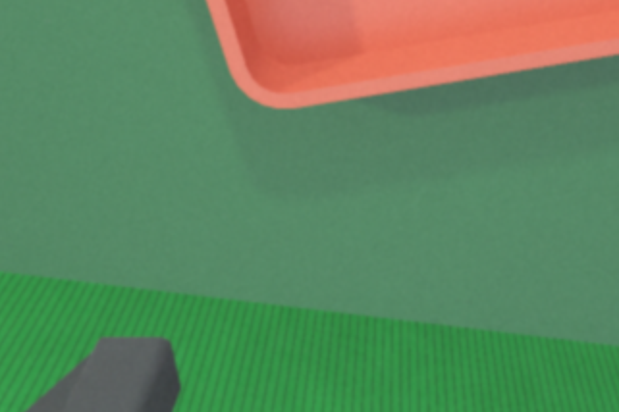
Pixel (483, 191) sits 294 millimeters from the gripper's fingertips.
